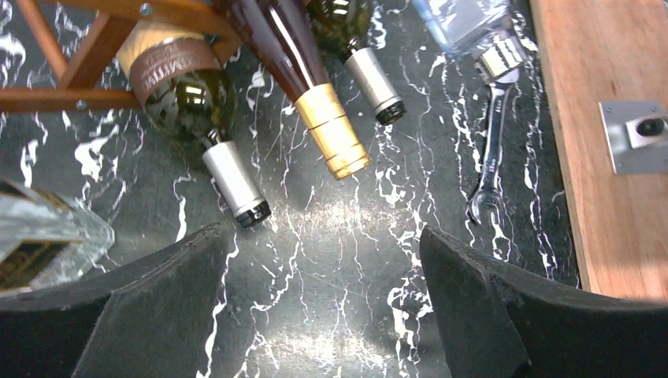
Let me know the depth of the silver cap @ (370, 79). Give it in m.
0.305
how far till the fingertips are even with the wrench @ (492, 142)
Give it in m.
0.236
Align with the wrench @ (492, 142): left or right?
right
Is the pointing axis of your fingers within 0.03 meters of the silver cap @ (370, 79)? True or false?
false
